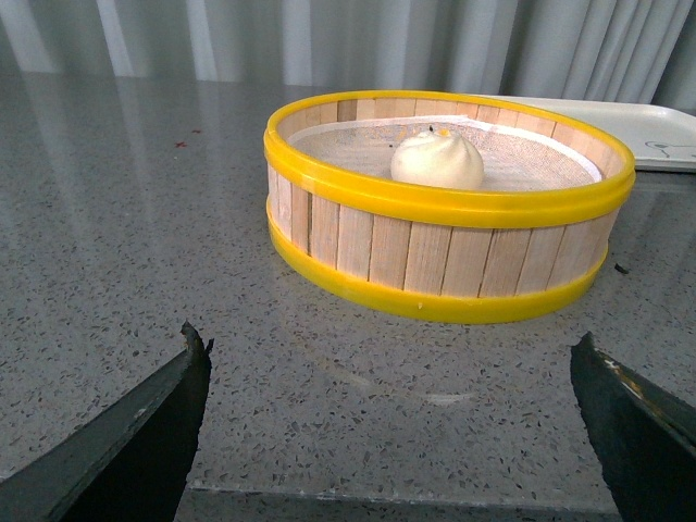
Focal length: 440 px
### Point to the pleated creamy-white bun, then give the depth in centimeters.
(437, 160), 24.9 cm

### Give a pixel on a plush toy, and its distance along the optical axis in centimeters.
This photo doesn't show any plush toy.

### Camera-to-yellow-rimmed wooden steamer at (435, 256) range?
approximately 19.4 cm

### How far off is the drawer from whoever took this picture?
I don't see the drawer anywhere in the frame.

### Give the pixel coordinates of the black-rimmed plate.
I can't answer that: there isn't a black-rimmed plate in the photo.

